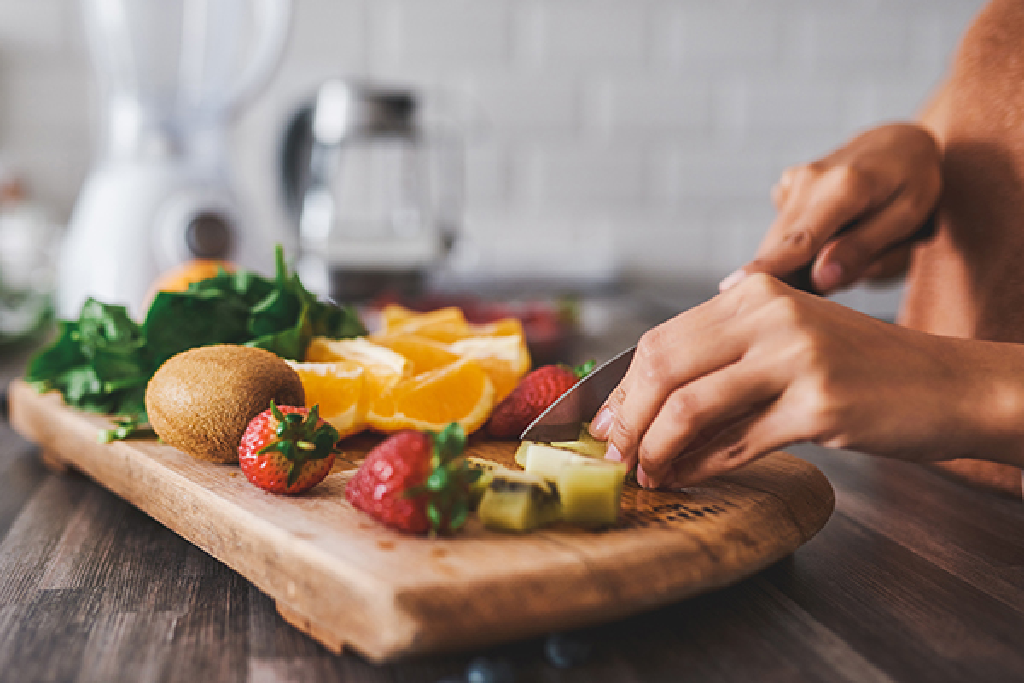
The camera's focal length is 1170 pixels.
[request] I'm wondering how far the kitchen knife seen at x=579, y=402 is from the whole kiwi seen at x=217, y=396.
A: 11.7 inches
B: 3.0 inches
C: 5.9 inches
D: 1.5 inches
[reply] C
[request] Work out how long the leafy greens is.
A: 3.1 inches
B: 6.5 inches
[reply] B
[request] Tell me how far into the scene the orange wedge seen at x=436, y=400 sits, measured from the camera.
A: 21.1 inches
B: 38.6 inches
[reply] A
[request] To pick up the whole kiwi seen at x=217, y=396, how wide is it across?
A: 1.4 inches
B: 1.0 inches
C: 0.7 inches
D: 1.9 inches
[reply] D
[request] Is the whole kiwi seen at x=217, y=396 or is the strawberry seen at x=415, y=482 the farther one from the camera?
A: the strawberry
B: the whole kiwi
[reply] B
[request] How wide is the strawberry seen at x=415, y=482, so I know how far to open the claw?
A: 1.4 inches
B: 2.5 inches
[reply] A
